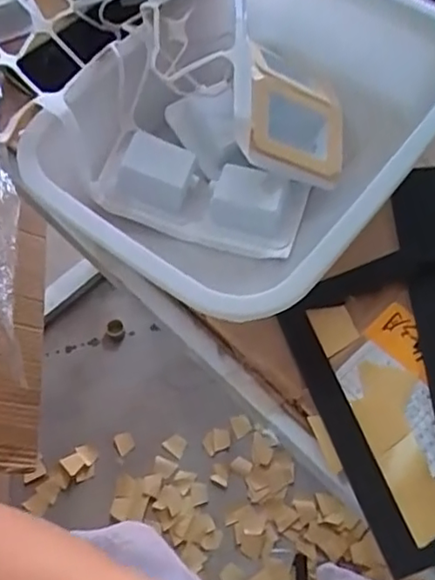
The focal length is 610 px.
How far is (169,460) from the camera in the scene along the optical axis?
1.029 metres

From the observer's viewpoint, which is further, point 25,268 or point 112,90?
point 25,268

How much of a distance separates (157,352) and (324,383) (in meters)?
0.737

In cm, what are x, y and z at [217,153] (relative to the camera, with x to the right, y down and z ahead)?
(0.0, -11.2, 51.5)

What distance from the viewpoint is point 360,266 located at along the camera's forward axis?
48.4cm

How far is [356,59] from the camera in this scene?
59.6 centimetres

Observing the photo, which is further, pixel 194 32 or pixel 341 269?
pixel 194 32

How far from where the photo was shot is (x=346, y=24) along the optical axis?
572 millimetres

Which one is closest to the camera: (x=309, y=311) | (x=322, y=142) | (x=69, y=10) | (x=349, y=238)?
(x=349, y=238)

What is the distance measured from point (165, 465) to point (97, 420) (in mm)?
166

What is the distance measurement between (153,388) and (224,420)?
0.146 m

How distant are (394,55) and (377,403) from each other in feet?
1.069

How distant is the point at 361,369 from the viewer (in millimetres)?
447

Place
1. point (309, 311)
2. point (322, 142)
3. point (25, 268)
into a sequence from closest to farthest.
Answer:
point (309, 311) < point (322, 142) < point (25, 268)

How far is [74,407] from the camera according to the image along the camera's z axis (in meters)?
1.110

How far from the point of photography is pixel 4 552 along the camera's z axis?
0.872 feet

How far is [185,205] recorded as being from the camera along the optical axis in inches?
19.98

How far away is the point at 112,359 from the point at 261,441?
0.318 m

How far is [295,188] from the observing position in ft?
1.659

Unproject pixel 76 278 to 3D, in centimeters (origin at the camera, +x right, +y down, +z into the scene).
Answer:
(-27.5, -2.1, 119.3)

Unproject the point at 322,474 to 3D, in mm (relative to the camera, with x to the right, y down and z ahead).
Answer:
(74, 131, 429)

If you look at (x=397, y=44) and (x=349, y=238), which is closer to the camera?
(x=349, y=238)

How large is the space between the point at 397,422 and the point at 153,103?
327mm
